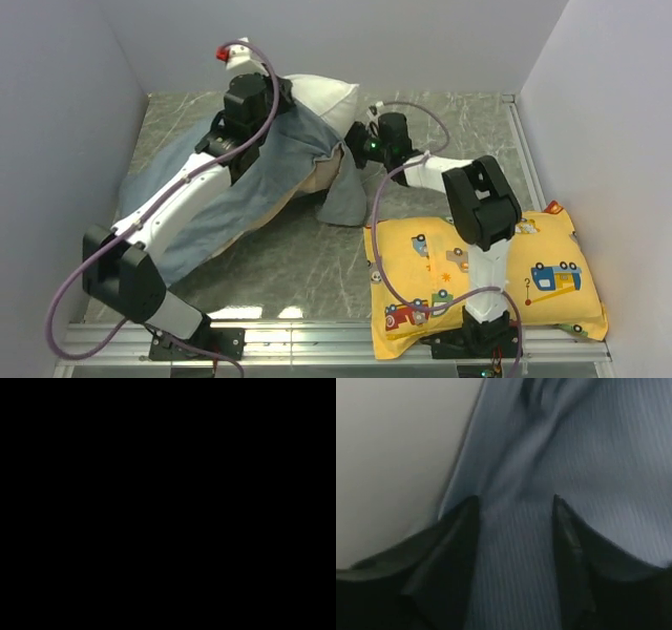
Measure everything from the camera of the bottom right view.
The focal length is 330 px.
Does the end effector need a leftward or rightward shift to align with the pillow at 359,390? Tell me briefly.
Confirmed: left.
